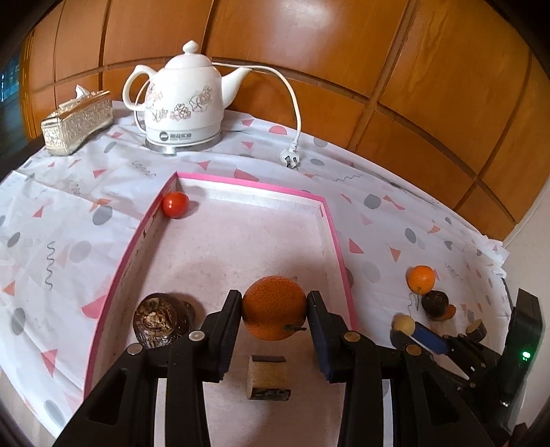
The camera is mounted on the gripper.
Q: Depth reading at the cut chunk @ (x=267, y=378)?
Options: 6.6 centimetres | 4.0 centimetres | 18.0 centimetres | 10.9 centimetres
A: 10.9 centimetres
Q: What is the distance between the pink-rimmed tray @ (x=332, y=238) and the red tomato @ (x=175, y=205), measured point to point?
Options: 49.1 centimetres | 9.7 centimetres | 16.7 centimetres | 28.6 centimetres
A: 16.7 centimetres
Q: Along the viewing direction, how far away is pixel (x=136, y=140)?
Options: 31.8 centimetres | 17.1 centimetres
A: 31.8 centimetres
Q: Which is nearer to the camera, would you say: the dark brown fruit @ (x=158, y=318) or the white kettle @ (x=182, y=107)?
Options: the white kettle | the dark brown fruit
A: the dark brown fruit
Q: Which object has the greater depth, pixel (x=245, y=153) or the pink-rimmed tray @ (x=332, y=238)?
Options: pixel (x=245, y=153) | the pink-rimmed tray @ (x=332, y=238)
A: pixel (x=245, y=153)
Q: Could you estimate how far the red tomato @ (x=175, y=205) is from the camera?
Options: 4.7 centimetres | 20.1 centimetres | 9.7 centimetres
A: 20.1 centimetres
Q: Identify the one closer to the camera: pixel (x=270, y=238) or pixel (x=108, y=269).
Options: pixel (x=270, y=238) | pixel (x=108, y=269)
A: pixel (x=108, y=269)
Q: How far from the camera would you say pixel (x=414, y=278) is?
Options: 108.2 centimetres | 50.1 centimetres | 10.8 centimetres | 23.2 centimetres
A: 23.2 centimetres
